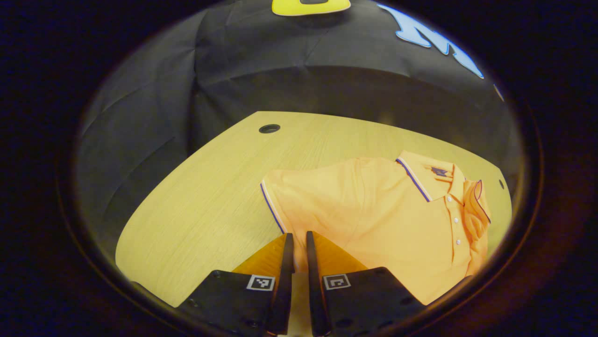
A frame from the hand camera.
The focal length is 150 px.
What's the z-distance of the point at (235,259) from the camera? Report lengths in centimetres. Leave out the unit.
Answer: 12.1
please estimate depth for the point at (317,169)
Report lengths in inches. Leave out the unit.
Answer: 9.1
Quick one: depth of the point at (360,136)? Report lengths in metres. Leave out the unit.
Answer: 0.324
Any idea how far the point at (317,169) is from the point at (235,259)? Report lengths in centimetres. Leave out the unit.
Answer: 18.3
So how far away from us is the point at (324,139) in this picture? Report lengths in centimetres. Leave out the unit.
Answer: 31.4
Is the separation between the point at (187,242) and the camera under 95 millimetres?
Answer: nope
